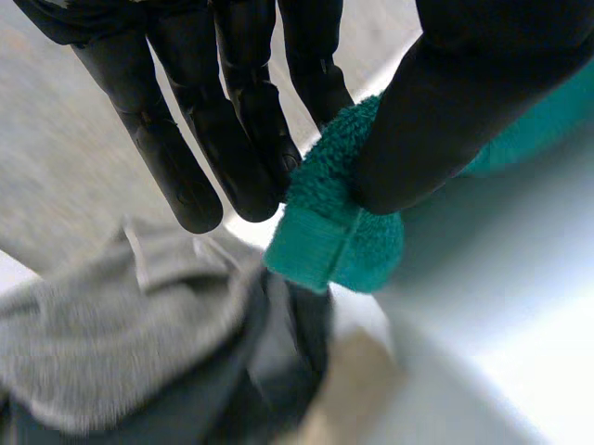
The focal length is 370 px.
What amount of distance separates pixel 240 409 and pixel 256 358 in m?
0.03

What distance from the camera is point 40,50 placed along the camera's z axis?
0.56m

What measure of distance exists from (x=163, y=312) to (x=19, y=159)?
0.50m

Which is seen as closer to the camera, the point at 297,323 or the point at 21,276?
the point at 297,323

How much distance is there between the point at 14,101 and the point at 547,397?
2.427 ft

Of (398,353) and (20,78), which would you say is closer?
(398,353)

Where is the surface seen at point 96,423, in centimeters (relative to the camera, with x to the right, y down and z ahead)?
(-11.3, 11.1, 20.2)

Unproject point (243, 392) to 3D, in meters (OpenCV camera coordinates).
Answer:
(-0.036, 0.111, 0.241)

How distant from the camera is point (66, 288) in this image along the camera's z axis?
0.27 m

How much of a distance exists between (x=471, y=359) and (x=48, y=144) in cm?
67.0

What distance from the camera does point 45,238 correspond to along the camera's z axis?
0.63 m

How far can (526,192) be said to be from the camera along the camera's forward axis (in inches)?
11.50

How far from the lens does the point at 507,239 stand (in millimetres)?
274

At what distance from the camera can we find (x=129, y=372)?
0.22 m

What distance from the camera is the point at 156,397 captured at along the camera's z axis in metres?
0.22

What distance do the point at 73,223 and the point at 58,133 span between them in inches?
6.15

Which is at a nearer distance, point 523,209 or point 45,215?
point 523,209

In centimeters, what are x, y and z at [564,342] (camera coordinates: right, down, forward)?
(15.2, 6.7, 20.6)

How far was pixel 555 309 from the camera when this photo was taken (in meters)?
0.22

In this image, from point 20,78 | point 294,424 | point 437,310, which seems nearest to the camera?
point 294,424

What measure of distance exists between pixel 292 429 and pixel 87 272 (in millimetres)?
207

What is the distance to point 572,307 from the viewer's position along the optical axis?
0.709 feet

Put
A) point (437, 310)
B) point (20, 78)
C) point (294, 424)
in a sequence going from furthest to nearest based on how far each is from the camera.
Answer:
point (20, 78), point (437, 310), point (294, 424)
